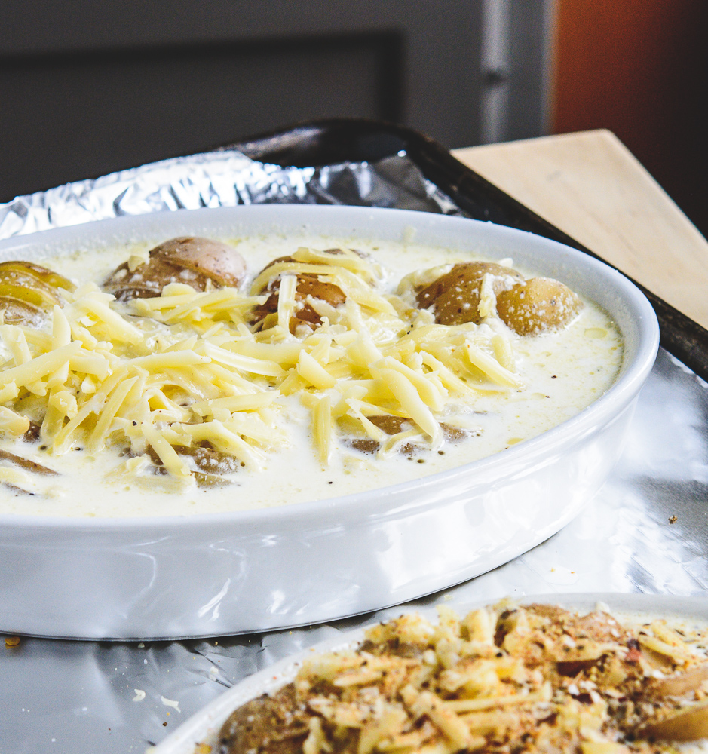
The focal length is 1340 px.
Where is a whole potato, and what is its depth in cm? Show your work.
Location: (179, 268)
Opposite edges: (103, 284), (242, 257)
Span in pixels = √((242 - 103)² + (284 - 257)²) = 142 px
Physical span ≈ 5.8 cm
Distance = focal length × physical span / span in pixels = 1340 × 5.8 / 142 = 54.7 cm
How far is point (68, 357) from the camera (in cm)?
46.1
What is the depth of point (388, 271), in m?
0.571
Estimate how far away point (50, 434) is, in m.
0.454
